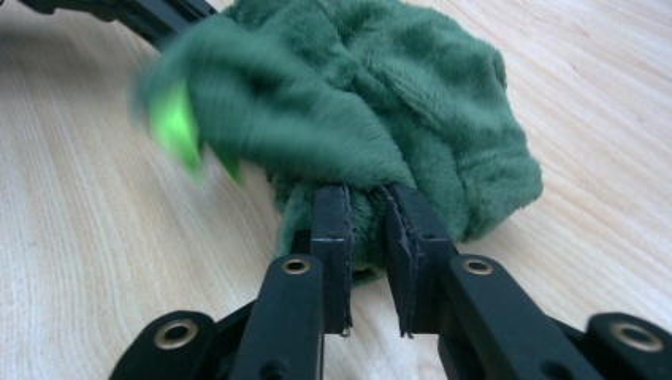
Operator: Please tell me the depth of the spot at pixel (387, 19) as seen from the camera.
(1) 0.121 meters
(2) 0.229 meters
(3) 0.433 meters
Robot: 1
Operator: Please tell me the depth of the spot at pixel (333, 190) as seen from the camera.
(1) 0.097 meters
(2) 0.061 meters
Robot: 1
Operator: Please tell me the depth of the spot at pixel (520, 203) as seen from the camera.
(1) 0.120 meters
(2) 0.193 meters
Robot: 1
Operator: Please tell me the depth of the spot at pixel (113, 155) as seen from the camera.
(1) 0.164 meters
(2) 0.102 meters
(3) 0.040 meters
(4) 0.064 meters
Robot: 1
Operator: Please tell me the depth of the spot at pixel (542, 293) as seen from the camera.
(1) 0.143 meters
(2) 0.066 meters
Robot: 1
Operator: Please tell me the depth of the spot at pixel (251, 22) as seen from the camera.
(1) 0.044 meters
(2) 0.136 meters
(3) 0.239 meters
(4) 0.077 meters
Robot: 2
